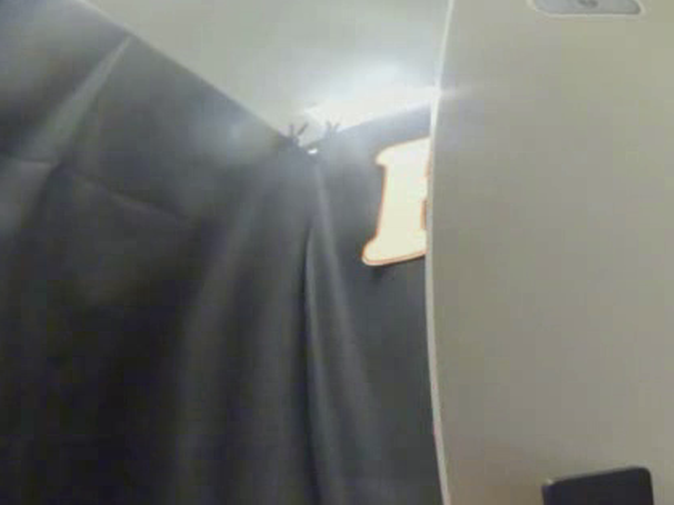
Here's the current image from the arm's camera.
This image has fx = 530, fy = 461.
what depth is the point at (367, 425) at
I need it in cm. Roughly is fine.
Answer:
96cm
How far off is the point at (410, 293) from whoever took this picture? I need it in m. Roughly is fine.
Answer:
1.01m
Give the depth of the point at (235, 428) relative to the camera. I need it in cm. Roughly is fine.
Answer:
91cm
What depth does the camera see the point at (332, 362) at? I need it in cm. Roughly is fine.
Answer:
106cm
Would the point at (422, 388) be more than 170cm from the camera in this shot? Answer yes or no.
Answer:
no
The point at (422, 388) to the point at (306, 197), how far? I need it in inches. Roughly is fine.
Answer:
24in
